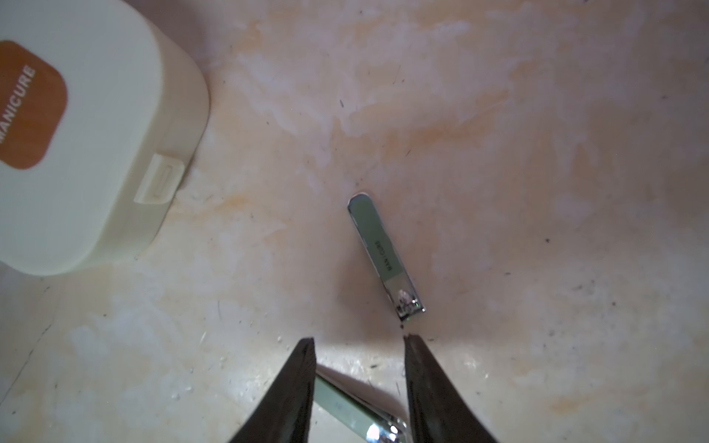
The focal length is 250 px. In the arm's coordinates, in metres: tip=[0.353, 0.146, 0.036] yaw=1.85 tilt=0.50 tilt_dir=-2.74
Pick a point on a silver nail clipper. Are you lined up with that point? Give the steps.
Silver nail clipper: pixel (352, 416)
Spot straight below the gripper: (359, 332)
Offset right in the picture ≈ -0.003 m
Offset up in the picture ≈ -0.039 m
Picture right, in the arm's axes = (cos(yaw), sin(yaw)) = (cos(1.85), sin(1.85)) = (-0.276, 0.961)
Picture up, in the arm's axes = (-sin(yaw), cos(yaw)) = (-0.961, -0.276)
Move = offset right * picture right + offset up * picture up = -0.003 * (-0.276, 0.961) + (-0.039) * (-0.961, -0.276) = (0.038, 0.008) m
New position = tip + move = (0.353, 0.146) + (0.038, 0.008) = (0.391, 0.154) m
Length of the move = sqrt(0.038^2 + 0.008^2) = 0.039 m
Lined up (within 0.02 m)? 0.039 >= 0.02, so no
